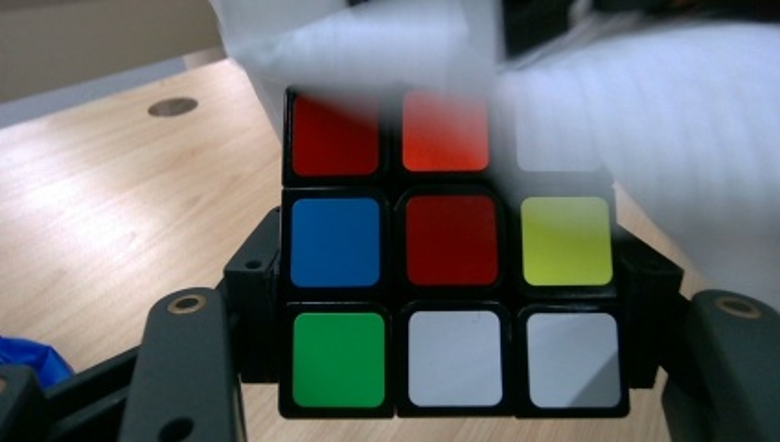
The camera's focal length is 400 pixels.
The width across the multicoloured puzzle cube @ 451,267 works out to 6 cm.
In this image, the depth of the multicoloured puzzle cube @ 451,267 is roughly 7 cm.
